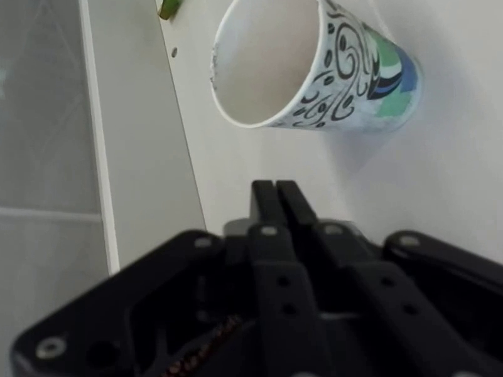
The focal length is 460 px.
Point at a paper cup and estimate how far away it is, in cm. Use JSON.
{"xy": [326, 90], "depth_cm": 23.3}
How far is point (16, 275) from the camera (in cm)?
34.7
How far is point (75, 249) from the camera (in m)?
0.380
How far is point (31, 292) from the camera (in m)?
0.347
